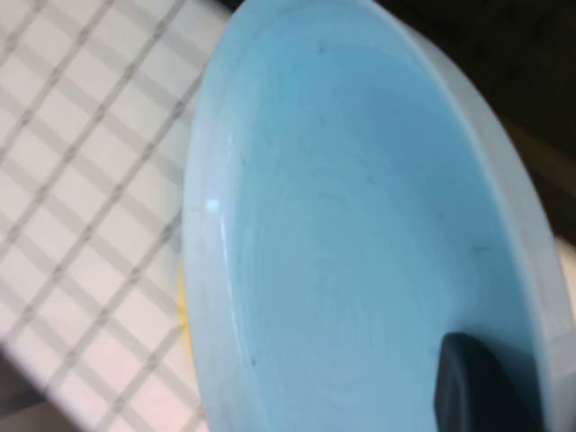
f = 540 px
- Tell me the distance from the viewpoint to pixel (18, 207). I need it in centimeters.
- 47.4 cm
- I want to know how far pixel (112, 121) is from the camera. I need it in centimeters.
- 45.8 cm
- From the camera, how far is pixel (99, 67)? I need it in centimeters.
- 46.4 cm
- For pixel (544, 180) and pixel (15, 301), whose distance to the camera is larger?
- pixel (15, 301)
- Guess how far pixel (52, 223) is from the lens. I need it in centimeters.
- 46.5 cm
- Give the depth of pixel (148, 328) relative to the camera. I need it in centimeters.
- 43.8 cm
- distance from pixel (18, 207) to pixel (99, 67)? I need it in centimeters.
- 14.0 cm
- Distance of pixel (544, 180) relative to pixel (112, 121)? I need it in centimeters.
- 33.4 cm
